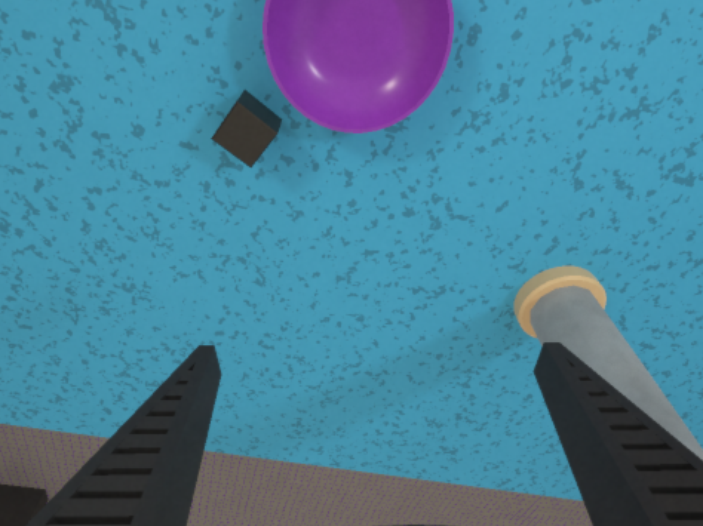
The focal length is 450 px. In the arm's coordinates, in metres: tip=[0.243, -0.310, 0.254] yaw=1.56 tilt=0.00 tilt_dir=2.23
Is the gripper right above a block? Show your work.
Block: pixel (248, 129)
Going straight down, the gripper lands at: (352, 97)
Error right in the image ~ -0.080 m
Error up in the image ~ -0.015 m
Image right, in the arm's axes = (cos(yaw), sin(yaw)) = (cos(1.56), sin(1.56)) = (0.011, 1.000)
Image up, in the arm's axes = (-sin(yaw), cos(yaw)) = (-1.000, 0.011)
Move = error right * image right + error up * image up = -0.080 * (0.011, 1.000) + (-0.015) * (-1.000, 0.011) = (0.014, -0.080) m
Goal = tip + move = (0.243, -0.310) + (0.014, -0.080) = (0.257, -0.390) m
Distance to move = sqrt(0.014**2 + (-0.080)**2) = 0.081 m
Lined up (within 0.02 m)? 0.081 >= 0.02, so no
